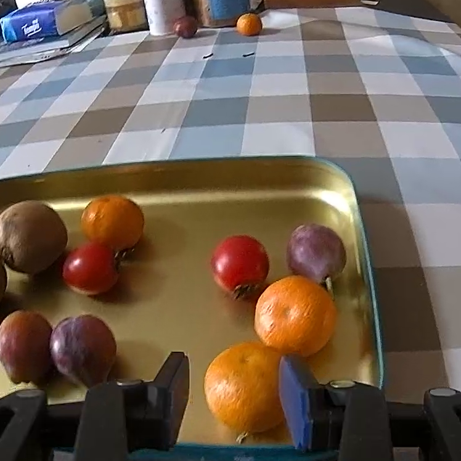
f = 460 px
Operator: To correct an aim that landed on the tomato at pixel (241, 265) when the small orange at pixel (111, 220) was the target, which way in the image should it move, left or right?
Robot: left
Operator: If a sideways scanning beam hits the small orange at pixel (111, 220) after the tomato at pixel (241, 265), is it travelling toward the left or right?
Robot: left
